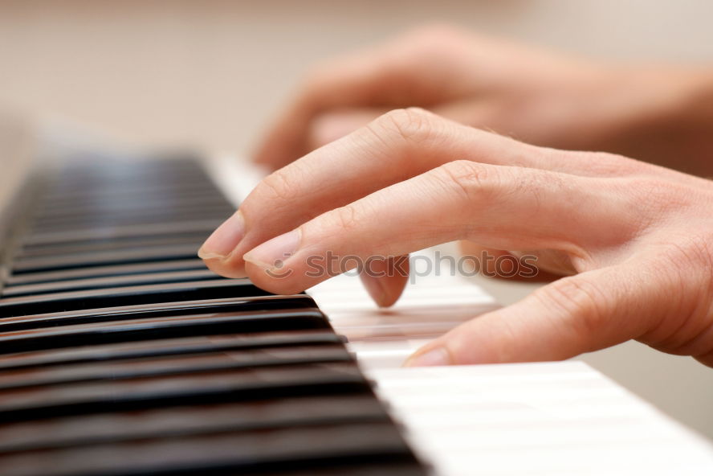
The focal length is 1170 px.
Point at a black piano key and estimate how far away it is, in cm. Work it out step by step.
Pixel: (120, 232)
Opposite edges: (21, 240), (218, 224)
Apparent size = sqrt((218 - 21)^2 + (240 - 224)^2) = 198 px
Actual size: about 8.5 cm
Distance from the camera = focal length * actual size / apparent size = 1170 * 8.5 / 198 = 50.2 cm
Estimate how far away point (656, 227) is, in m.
0.402
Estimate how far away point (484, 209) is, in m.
0.385
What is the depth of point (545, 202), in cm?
39.0
